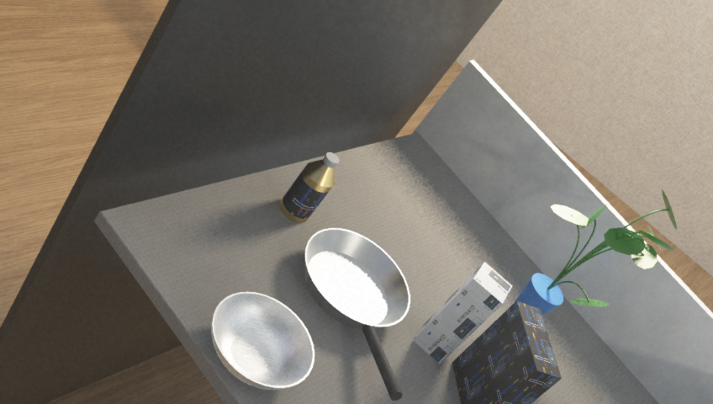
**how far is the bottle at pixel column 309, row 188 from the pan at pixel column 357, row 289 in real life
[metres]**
I get 0.22 m.

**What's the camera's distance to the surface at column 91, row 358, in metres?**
It's 2.23 m away.

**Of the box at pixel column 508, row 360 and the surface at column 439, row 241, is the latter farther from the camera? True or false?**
True

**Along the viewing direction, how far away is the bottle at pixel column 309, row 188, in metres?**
1.77 m, roughly.

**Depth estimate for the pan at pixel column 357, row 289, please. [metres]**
Approximately 1.79 m.

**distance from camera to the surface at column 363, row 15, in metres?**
Its depth is about 1.75 m.

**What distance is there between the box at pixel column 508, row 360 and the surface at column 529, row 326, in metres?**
0.07 m

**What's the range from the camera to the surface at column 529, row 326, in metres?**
Roughly 1.65 m from the viewpoint.

